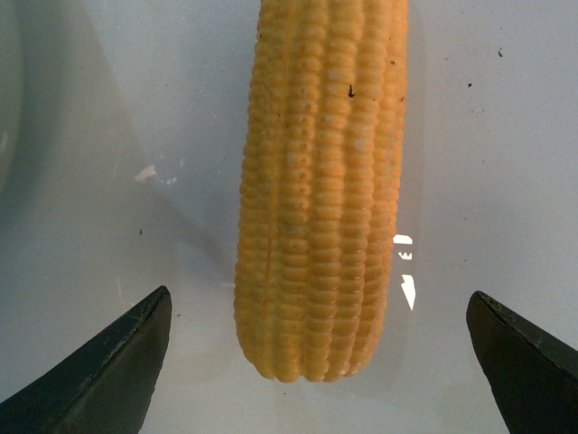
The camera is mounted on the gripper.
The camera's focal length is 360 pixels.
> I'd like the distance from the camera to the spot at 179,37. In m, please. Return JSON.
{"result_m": 0.143}
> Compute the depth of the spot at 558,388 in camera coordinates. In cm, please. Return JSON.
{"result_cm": 7.1}
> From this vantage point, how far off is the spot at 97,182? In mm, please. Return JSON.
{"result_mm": 158}
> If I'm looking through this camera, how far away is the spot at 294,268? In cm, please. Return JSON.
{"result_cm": 10.0}
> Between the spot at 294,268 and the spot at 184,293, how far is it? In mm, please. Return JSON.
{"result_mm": 81}
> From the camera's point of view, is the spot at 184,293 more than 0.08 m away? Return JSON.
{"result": true}
